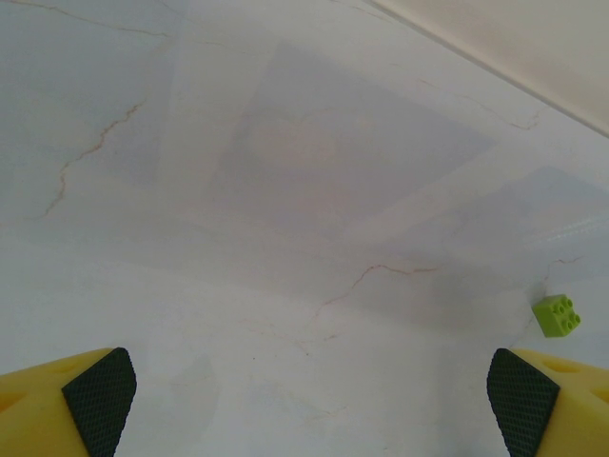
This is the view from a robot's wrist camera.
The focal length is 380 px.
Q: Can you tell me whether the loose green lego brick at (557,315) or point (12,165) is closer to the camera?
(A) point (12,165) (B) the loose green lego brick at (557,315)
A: A
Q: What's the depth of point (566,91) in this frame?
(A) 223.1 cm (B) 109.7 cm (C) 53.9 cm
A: C
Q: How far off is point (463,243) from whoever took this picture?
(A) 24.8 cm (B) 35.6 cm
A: B
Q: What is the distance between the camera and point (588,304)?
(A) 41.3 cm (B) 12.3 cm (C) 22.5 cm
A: A
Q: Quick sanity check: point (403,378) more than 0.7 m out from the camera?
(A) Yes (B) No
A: B
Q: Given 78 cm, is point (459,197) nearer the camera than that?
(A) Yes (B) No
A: A
